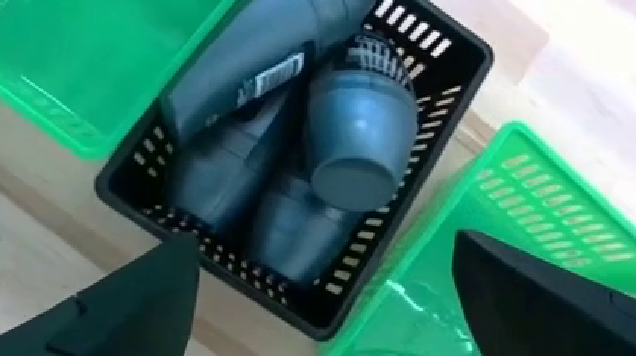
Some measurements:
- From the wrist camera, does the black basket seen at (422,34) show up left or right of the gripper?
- Right.
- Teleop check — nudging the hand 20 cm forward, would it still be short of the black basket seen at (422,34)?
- No.
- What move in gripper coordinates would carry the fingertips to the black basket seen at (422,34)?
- 5.3 cm right / 3.5 cm up / 15.1 cm forward.
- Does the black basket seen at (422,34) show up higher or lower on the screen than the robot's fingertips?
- Higher.
